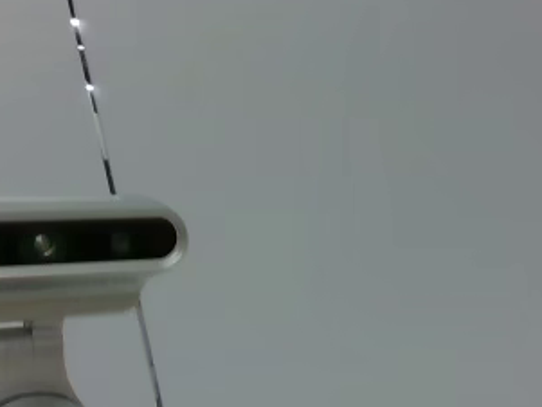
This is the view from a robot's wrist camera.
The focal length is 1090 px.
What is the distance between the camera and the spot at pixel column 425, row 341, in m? 0.89 m
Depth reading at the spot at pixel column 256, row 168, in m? 0.87 m
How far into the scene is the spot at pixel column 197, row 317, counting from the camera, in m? 0.85 m
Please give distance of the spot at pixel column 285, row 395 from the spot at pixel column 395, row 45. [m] 0.30 m
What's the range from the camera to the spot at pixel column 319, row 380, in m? 0.87 m
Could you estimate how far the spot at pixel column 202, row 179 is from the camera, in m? 0.86 m
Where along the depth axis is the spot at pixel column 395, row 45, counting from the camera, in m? 0.90 m
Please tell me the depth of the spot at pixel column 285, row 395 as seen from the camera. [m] 0.86 m
